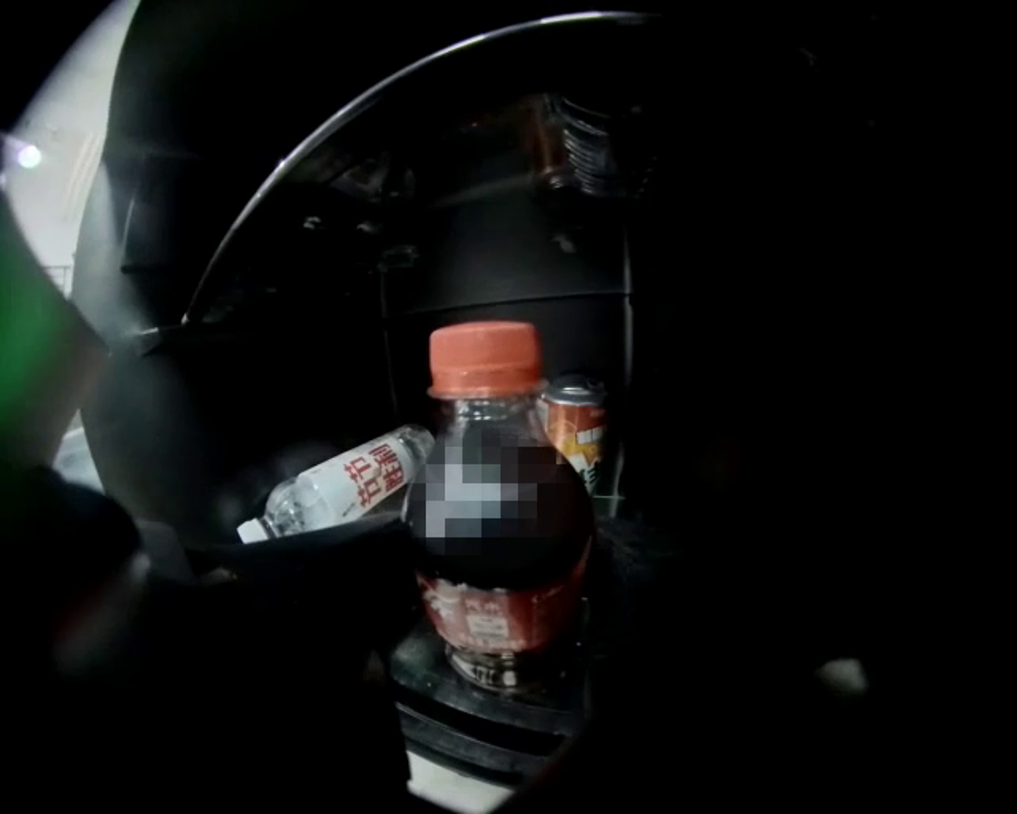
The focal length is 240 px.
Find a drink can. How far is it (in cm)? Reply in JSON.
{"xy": [577, 420], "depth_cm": 20.7}
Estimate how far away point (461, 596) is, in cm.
6.2
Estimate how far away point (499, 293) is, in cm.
25.0
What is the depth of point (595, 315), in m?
0.223
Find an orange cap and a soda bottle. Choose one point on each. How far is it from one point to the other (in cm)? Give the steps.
Orange cap: pixel (487, 360), depth ≈ 6.1 cm
Soda bottle: pixel (496, 523), depth ≈ 6.1 cm
Difference in the image plane ≈ 4.4 cm
Depth difference = 6.1 − 6.1 = 0.0 cm
Straight-line distance = √(difference in the image plane² + depth difference²) = √(4.4² + 0.0²) = 4.4 cm
